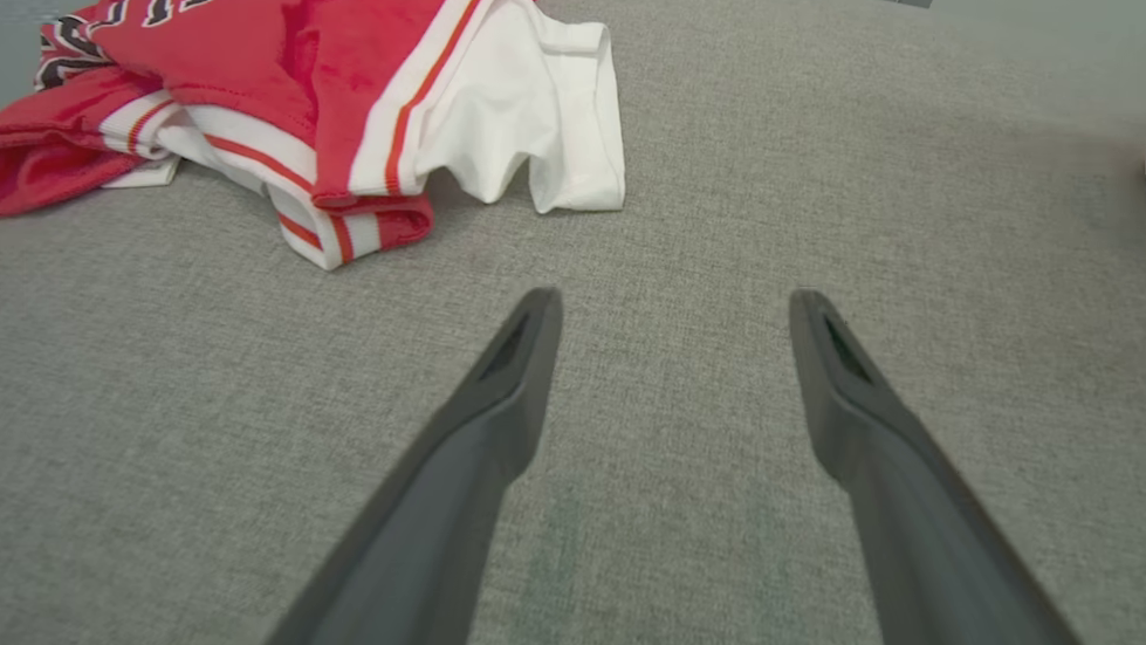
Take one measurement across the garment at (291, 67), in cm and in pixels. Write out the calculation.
Physical span: about 24.0 cm
Edges: (43, 28), (618, 119)
Span in the image = sqrt((618 - 43)^2 + (119 - 28)^2) = 582 px
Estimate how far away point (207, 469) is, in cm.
13.8
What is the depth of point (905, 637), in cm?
6.2
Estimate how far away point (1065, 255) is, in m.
0.206
